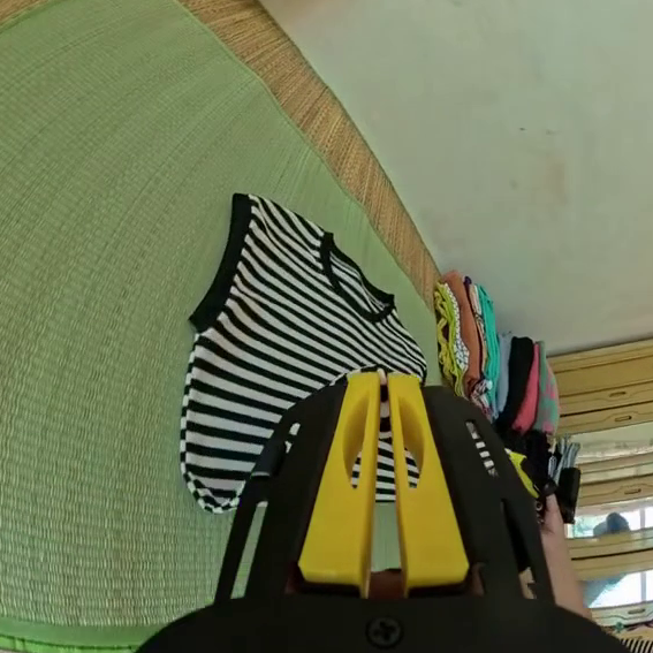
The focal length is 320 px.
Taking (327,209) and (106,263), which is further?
(327,209)

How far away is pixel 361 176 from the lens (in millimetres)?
700

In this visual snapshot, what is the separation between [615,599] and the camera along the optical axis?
693 millimetres

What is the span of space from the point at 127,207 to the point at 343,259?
0.334 m

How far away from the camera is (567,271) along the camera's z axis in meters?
0.979

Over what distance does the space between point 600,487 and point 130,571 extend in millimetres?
1686

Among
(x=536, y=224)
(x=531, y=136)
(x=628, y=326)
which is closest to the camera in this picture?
(x=531, y=136)

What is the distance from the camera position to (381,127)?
731mm

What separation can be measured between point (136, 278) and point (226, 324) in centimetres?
9.6

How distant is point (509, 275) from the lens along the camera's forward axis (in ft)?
3.518

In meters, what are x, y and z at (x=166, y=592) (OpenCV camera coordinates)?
(-0.137, 0.194, 0.183)

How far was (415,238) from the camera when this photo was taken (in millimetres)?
948

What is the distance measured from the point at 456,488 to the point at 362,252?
580 millimetres

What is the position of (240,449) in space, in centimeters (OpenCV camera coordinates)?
(-8.5, 11.2, 29.0)

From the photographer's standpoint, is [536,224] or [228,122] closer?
[228,122]

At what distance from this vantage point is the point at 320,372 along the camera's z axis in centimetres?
41.8

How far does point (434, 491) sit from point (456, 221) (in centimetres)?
100.8

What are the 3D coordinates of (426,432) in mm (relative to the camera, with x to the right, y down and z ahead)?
(29, 31, 88)

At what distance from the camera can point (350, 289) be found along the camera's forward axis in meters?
0.519

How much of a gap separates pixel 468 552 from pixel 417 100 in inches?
33.55

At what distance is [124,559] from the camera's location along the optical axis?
173 millimetres

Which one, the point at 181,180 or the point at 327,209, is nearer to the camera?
the point at 181,180

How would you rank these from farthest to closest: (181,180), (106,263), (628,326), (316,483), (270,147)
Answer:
(628,326) > (270,147) > (181,180) > (106,263) > (316,483)
